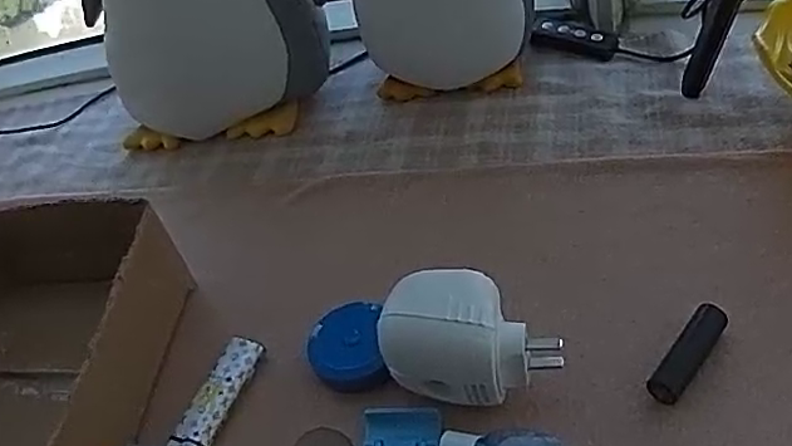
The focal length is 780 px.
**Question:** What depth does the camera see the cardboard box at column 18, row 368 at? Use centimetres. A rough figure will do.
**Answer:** Its depth is about 40 centimetres.

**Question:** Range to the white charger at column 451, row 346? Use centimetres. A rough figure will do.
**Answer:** Somewhere near 33 centimetres.

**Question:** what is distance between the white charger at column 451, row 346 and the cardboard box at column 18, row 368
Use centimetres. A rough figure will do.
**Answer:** Straight line: 29 centimetres.

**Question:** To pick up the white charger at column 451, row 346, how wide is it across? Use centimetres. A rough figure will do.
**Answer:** About 7 centimetres across.

